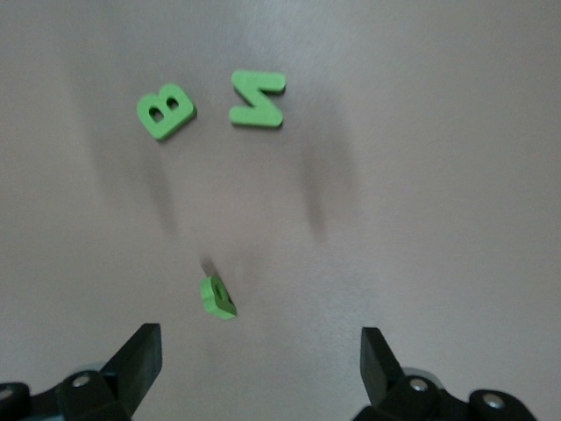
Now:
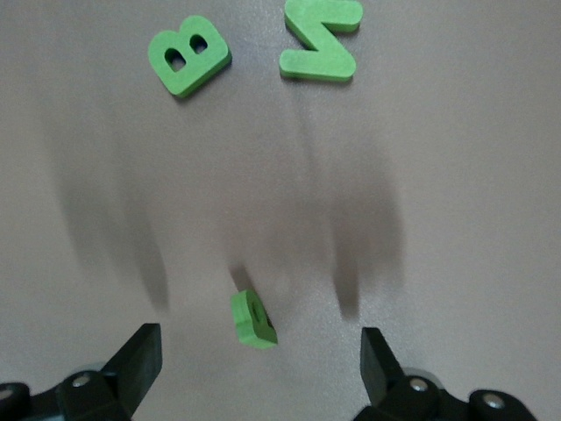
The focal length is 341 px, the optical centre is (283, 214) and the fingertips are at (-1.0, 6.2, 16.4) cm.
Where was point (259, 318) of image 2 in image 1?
[222, 296]
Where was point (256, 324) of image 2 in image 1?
[219, 301]
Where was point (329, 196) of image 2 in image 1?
[271, 207]
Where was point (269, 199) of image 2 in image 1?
[227, 210]
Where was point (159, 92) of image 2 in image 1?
[145, 137]
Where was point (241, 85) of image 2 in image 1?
[204, 130]
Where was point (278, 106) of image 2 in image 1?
[231, 144]
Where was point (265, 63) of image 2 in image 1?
[220, 115]
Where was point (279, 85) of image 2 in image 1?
[230, 130]
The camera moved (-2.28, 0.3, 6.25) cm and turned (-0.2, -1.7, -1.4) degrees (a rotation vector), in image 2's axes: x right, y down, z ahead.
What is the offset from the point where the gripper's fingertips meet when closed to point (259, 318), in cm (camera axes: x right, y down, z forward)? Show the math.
Match in image 1: (222, 296)
Lens distortion: small
Without the rotation = (222, 296) rotated by (0.2, 1.7, 1.4) degrees = (230, 293)
Parallax in x = 230 - 259 = -29 px
Pixels from centre = 230 - 283 = -53 px
Depth = (focal length × move right - pixels from centre × move ahead) / parallax = (341 × (-2.28) - (-53) × 6.25) / (-29) = (-777.48 - (-331.25)) / (-29) = -446.23 / (-29) = 15.4 cm
Right of the camera = (x - centre x) × depth / focal length = (259 - 283) × 15.4 / 341 = -1.1 cm
Down from the camera = (y - centre y) × depth / focal length = (318 - 214) × 15.4 / 341 = 4.7 cm
Offset = (right, down, depth) - fingertips = (-1.1, 4.7, 15.4) - (-1.0, 6.2, 16.4) = (-0.1, -1.5, -1.0) cm
Is that point where the fingertips would close? maybe
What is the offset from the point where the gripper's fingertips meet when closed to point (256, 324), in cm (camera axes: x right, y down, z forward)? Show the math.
Match in image 1: (219, 301)
Lens distortion: small
Without the rotation = (219, 301) rotated by (0.2, 1.7, 1.4) degrees = (227, 298)
Parallax in x = 227 - 256 = -29 px
Pixels from centre = 227 - 283 = -56 px
Depth = (focal length × move right - pixels from centre × move ahead) / parallax = (341 × (-2.28) - (-56) × 6.25) / (-29) = (-777.48 - (-350)) / (-29) = -427.48 / (-29) = 14.7 cm
Right of the camera = (x - centre x) × depth / focal length = (256 - 283) × 14.7 / 341 = -1.2 cm
Down from the camera = (y - centre y) × depth / focal length = (324 - 214) × 14.7 / 341 = 4.7 cm
Offset = (right, down, depth) - fingertips = (-1.2, 4.7, 14.7) - (-1.0, 6.2, 16.4) = (-0.2, -1.5, -1.7) cm
Is that point where the fingertips would close? maybe
